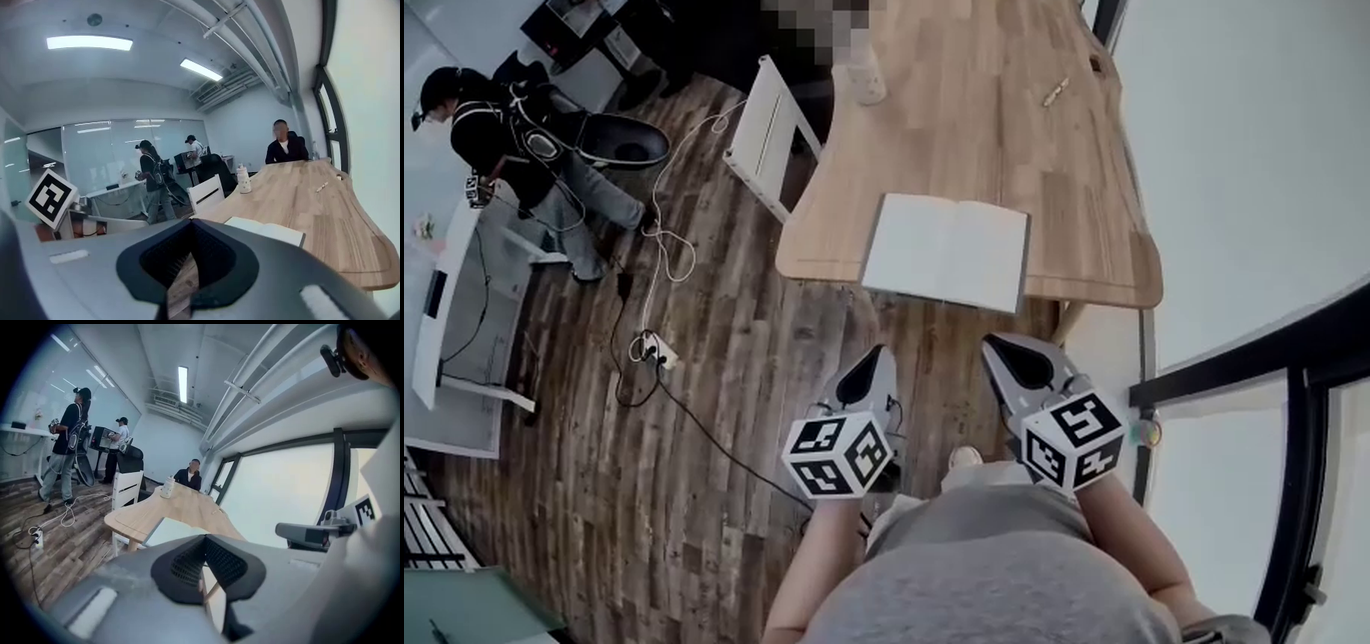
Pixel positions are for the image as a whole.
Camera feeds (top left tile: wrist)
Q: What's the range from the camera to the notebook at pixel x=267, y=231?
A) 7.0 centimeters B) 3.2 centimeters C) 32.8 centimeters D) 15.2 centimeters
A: C
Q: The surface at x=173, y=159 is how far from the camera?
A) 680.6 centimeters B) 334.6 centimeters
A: B
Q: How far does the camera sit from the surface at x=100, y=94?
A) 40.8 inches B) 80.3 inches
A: B
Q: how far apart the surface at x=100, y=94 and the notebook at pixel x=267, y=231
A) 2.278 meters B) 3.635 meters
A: B
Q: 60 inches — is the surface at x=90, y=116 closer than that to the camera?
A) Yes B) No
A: B
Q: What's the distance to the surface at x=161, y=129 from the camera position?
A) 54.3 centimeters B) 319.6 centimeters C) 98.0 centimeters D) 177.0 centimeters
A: B
